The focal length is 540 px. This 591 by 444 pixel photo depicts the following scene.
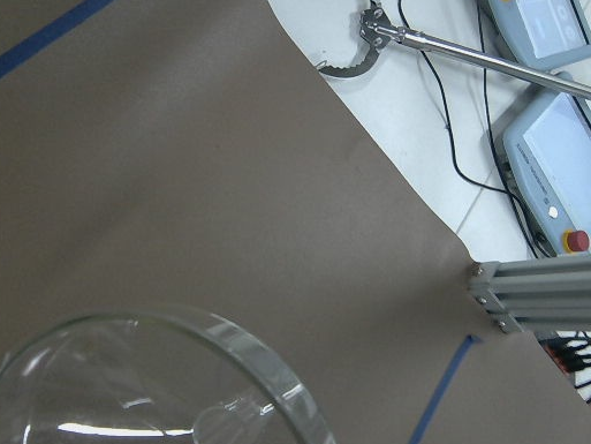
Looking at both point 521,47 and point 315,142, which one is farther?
point 521,47

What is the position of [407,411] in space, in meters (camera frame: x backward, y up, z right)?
(-0.428, -0.149, 0.088)

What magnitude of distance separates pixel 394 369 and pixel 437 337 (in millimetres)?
54

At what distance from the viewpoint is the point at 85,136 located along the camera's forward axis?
12.82 inches

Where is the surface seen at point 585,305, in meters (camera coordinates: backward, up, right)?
(-0.406, -0.063, 0.220)

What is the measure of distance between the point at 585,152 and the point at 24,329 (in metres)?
0.748

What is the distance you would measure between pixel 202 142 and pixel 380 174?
15.9 cm

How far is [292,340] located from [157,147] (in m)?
0.163

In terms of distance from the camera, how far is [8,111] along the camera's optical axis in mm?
305

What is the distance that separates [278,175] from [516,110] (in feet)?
1.589

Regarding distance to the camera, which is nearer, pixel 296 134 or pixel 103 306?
pixel 103 306

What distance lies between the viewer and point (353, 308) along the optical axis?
41.4cm

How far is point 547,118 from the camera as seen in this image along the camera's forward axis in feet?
2.376

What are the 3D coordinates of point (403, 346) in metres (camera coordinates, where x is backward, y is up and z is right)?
(-0.436, -0.100, 0.087)

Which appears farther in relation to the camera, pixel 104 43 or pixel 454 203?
pixel 454 203

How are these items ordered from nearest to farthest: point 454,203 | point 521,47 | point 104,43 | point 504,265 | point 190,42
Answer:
point 104,43, point 190,42, point 504,265, point 454,203, point 521,47

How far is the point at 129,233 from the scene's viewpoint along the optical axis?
0.332m

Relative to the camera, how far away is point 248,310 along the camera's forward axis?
367mm

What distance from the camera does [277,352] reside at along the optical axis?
374 millimetres

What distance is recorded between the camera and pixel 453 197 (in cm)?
64.8

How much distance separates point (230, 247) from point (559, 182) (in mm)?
535

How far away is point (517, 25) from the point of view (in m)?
0.704

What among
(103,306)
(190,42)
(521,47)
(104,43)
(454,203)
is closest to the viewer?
(103,306)
